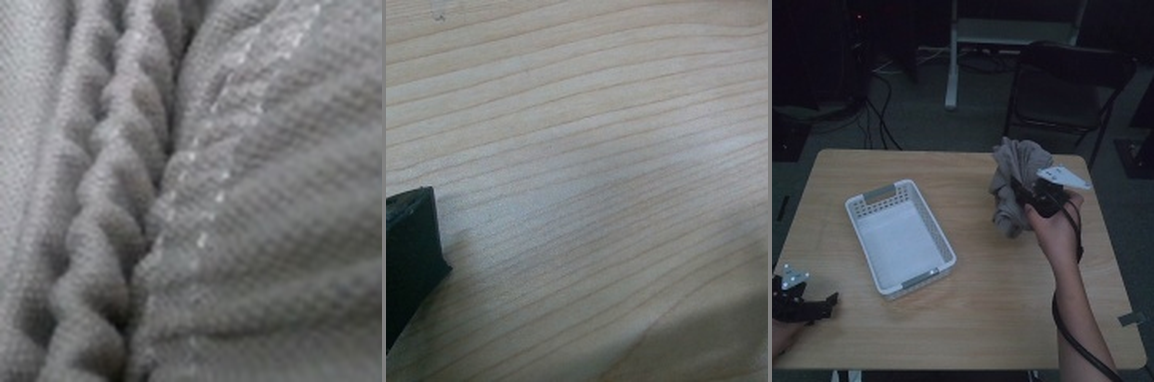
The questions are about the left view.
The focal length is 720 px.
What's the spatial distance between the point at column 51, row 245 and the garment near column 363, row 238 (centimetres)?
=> around 3.2 centimetres
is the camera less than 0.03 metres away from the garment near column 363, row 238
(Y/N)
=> N
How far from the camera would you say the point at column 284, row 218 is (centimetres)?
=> around 6.6 centimetres
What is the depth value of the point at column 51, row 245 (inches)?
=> around 3.0 inches
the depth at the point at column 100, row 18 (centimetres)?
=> around 8.4 centimetres
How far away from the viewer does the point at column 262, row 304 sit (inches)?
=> around 2.6 inches
